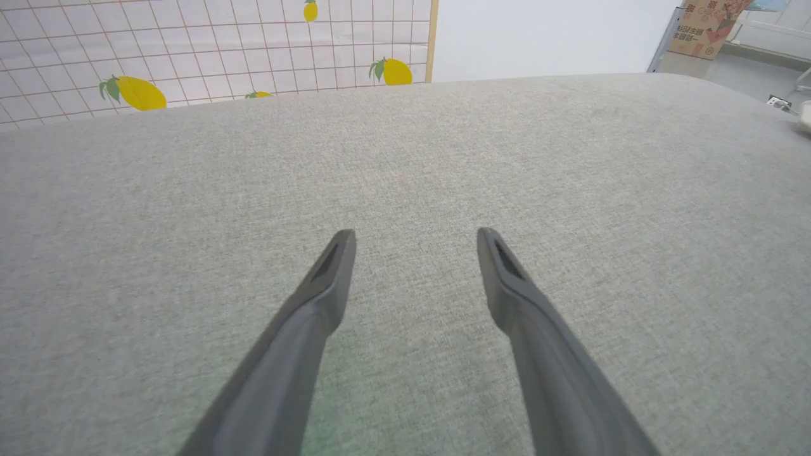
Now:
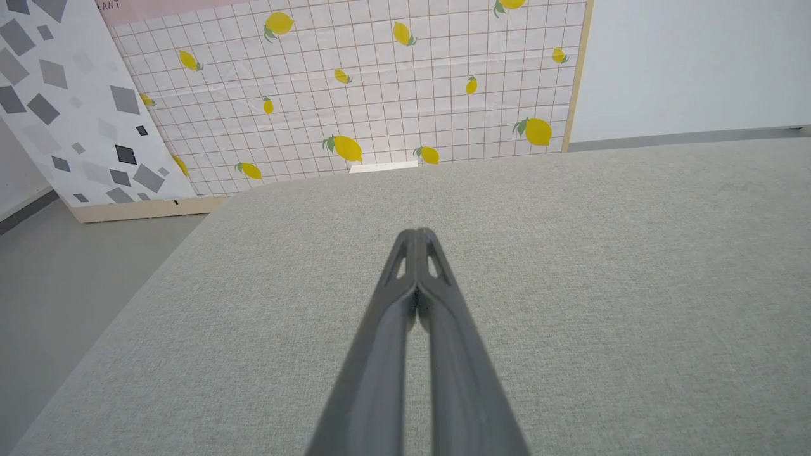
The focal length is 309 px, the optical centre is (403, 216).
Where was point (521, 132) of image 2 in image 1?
[378, 75]
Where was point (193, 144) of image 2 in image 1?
out of view
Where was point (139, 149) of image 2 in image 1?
out of view
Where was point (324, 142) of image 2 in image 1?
[102, 86]
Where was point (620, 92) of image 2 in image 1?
[475, 38]
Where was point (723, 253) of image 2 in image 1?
[617, 192]
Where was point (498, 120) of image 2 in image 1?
[350, 58]
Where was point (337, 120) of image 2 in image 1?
[116, 53]
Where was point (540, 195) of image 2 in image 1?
[378, 130]
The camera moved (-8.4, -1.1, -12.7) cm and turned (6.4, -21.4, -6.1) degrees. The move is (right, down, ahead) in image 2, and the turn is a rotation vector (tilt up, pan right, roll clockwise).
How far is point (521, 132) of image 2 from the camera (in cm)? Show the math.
In image 1: (378, 75)
Lens distortion: small
Corrected for the turn = (378, 75) rotated by (-6.4, 21.4, 6.1) degrees = (508, 114)
Parallax in y = 114 − 132 = -18 px
Pixels from centre = 114 − 216 = -102 px
Depth = (focal length × move down − pixels from centre × move ahead) / parallax = (309 × (-1.1) − (-102) × (-12.7)) / (-18) = (-339.9 − 1295.4) / (-18) = -1635.3 / (-18) = 90.8 cm
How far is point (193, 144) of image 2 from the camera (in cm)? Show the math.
In image 1: out of view, so can't triangulate
Estimated depth ≈ 95.1 cm
